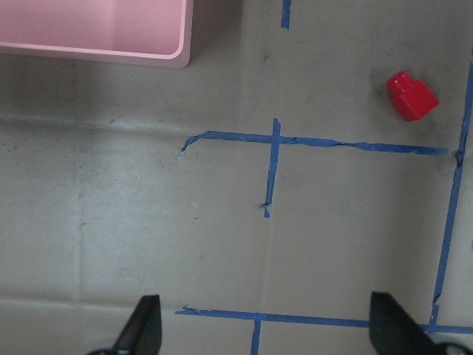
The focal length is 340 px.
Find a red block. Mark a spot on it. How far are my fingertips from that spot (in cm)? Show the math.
Where the fingertips would meet: pixel (263, 301), depth ≈ 16.0 cm
Red block: pixel (414, 100), depth ≈ 40.0 cm
Ahead = object depth − fingertip depth = 40.0 − 16.0 = 24.0 cm
Right of the fingertips ≈ 19.4 cm
Down from the fingertips ≈ -14.8 cm
Total distance = √(ahead² + right² + down²) = √(24.0² + 19.4² + (-14.8)²) = 34.2 cm
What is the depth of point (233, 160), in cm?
44.1
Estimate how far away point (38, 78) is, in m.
0.43
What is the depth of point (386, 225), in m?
0.45
